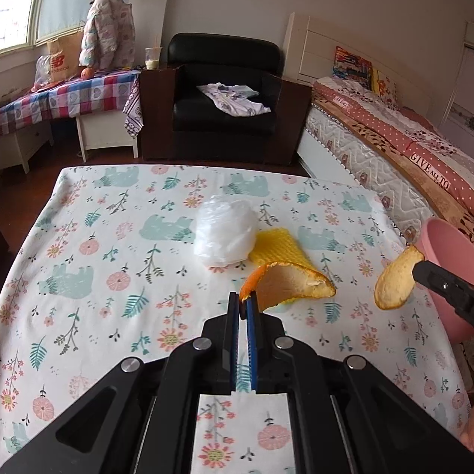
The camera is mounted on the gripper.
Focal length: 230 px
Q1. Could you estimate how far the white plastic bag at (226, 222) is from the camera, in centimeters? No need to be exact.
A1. 19

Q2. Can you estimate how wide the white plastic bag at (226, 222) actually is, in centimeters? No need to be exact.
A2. 5

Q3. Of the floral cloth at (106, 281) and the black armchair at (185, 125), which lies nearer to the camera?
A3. floral cloth

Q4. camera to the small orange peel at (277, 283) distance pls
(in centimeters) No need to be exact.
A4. 14

